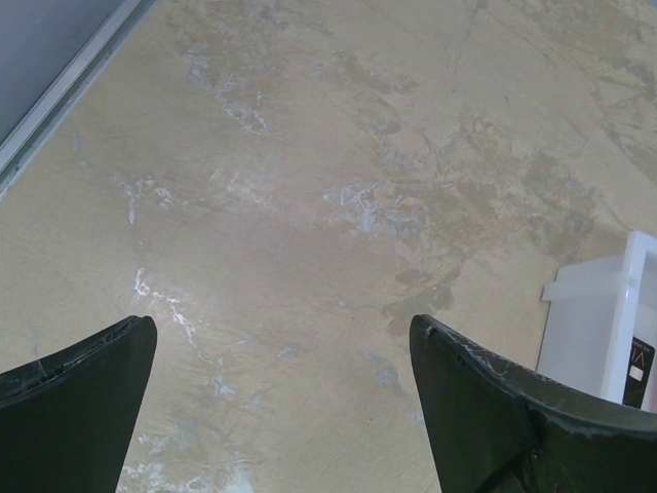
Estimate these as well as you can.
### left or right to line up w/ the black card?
right

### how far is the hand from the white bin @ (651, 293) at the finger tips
approx. 12.7 inches

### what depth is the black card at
approx. 13.5 inches

